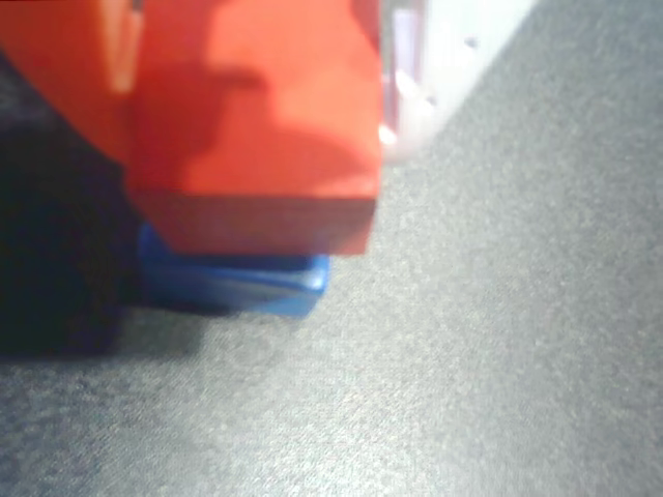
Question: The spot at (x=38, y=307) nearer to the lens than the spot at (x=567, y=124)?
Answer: Yes.

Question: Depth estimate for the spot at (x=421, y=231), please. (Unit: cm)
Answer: 8.8

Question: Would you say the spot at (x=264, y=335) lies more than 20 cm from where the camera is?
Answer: No.

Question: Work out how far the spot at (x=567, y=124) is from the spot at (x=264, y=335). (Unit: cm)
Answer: 5.6

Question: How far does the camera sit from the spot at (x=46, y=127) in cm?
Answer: 8.1

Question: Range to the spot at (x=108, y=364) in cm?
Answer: 7.3

